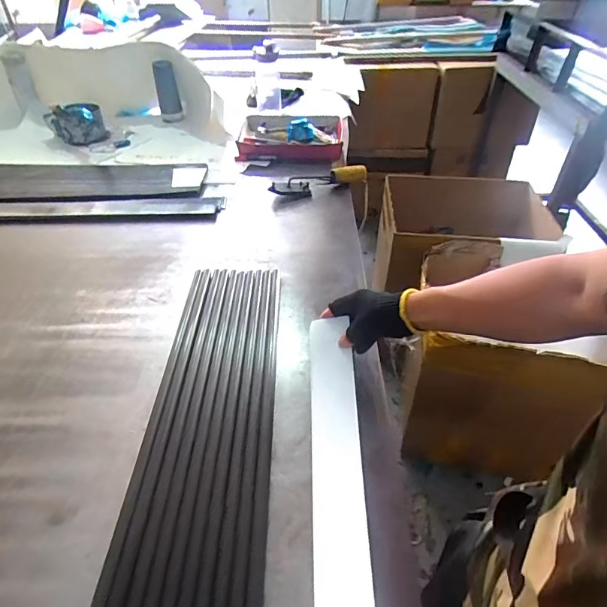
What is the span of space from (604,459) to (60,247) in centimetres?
100.3

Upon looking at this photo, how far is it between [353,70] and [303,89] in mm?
405

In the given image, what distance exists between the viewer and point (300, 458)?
0.573 meters

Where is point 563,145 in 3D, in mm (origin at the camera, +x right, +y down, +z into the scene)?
(1332, -809, 2200)

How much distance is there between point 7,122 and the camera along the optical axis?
4.943ft

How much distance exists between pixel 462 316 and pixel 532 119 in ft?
6.268

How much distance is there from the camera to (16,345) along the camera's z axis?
0.721 metres

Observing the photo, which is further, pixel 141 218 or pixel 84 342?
pixel 141 218

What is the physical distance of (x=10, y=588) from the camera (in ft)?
1.507

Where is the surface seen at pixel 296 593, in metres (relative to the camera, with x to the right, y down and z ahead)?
(-0.008, 0.307, 0.456)

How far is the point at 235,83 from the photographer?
6.125 feet

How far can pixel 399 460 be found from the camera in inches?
57.27

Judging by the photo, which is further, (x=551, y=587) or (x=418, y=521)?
(x=418, y=521)

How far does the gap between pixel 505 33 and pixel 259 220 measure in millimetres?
1498

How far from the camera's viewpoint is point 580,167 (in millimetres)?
1385

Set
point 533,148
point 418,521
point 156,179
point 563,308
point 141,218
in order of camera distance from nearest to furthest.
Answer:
point 563,308 → point 141,218 → point 156,179 → point 418,521 → point 533,148

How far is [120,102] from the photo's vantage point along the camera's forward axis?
1618 mm

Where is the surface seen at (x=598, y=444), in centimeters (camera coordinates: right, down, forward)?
(19.3, 9.2, 28.2)

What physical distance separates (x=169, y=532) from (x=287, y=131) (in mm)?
1188

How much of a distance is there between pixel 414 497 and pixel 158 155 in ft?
4.332

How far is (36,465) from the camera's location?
22.08 inches

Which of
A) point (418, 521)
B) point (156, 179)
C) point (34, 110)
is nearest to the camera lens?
point (156, 179)

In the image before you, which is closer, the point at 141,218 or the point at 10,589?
the point at 10,589
